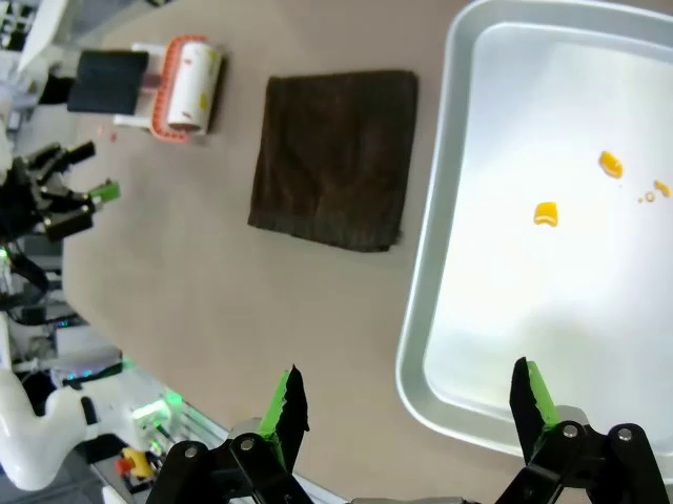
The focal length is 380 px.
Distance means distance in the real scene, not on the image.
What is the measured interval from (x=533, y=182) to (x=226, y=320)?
0.337 m

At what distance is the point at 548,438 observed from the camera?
0.272 ft

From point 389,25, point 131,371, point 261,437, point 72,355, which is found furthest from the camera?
point 72,355

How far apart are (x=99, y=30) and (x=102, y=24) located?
5.8 cm

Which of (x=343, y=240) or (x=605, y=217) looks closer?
(x=605, y=217)

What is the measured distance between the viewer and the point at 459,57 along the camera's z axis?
0.262 m

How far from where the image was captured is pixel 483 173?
0.273 metres

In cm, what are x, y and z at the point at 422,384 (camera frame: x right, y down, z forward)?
(7.4, 9.8, 29.5)

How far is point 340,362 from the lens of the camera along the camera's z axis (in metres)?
0.344

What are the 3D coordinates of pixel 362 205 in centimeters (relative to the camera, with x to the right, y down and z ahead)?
(2.6, -4.9, 31.8)

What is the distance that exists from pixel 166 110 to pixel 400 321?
332 millimetres

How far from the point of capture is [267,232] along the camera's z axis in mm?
383

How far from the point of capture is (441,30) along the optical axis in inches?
11.14

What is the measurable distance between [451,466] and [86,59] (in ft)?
1.795

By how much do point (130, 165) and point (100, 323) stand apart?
0.287 metres

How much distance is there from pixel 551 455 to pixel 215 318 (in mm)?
399

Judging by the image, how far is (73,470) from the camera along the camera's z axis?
2.438 metres

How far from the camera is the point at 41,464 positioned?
1.434ft

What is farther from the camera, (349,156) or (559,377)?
(349,156)

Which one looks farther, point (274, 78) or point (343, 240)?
point (274, 78)

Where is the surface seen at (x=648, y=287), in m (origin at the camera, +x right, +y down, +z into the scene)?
(0.228, 0.017, 0.209)

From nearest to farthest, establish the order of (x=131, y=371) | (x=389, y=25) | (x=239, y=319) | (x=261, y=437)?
(x=261, y=437) → (x=389, y=25) → (x=239, y=319) → (x=131, y=371)

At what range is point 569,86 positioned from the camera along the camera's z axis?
9.15 inches
